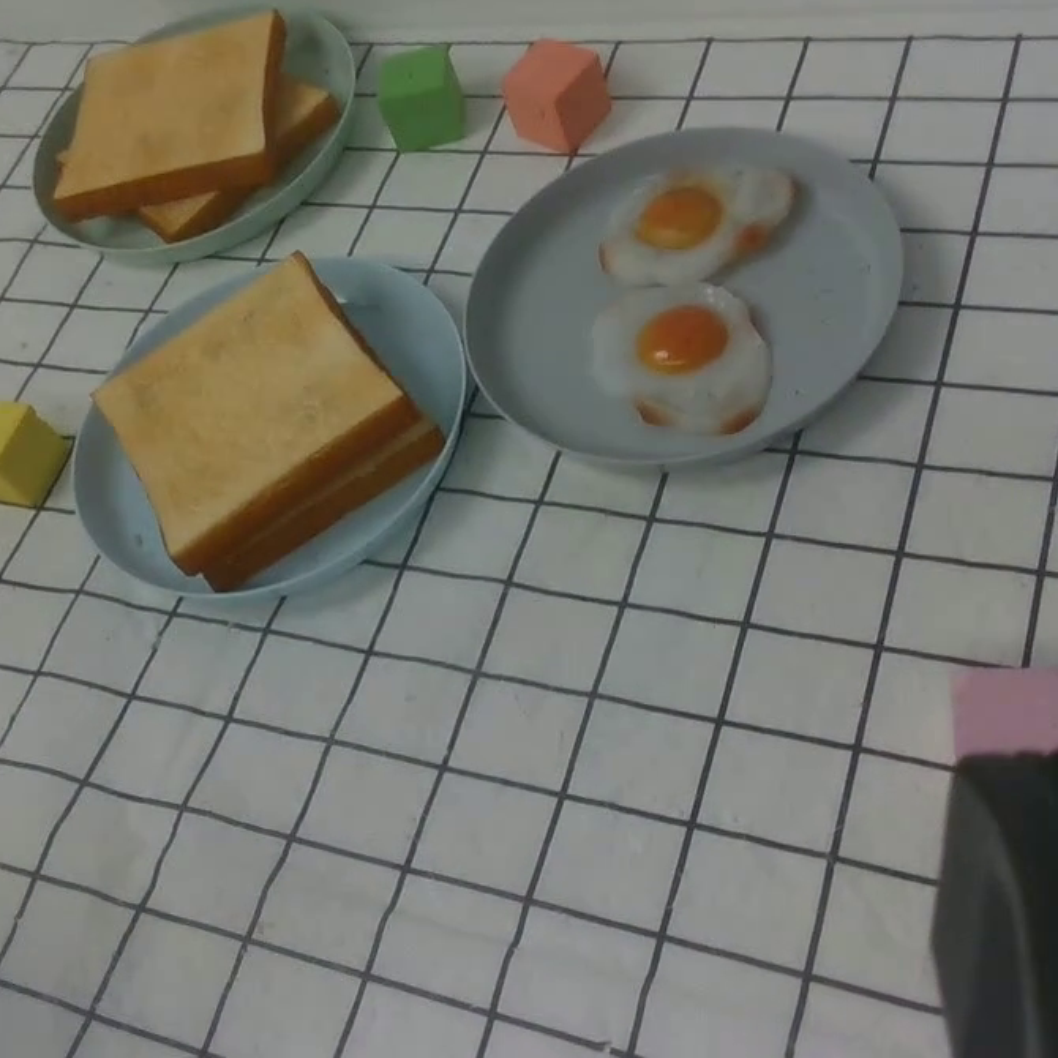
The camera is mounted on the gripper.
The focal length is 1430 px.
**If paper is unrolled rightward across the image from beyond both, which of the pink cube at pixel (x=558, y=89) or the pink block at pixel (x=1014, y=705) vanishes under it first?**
the pink cube

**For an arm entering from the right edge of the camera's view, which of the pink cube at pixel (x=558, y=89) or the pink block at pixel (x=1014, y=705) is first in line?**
the pink block

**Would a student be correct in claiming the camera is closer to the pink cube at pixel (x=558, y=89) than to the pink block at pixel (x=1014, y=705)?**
no

